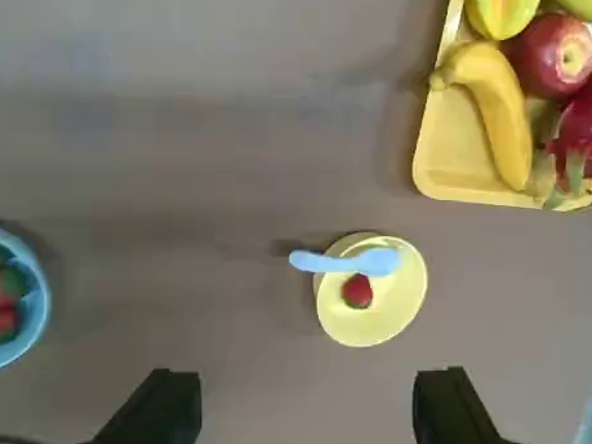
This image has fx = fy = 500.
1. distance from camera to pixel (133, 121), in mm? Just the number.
414
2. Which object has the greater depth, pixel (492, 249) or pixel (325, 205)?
pixel (492, 249)
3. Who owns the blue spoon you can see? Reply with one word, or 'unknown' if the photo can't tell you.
Unknown
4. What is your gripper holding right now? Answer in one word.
Nothing
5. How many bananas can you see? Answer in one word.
One
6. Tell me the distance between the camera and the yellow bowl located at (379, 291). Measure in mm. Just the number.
530
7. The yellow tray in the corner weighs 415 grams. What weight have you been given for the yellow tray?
The yellow tray weighs 415 grams.
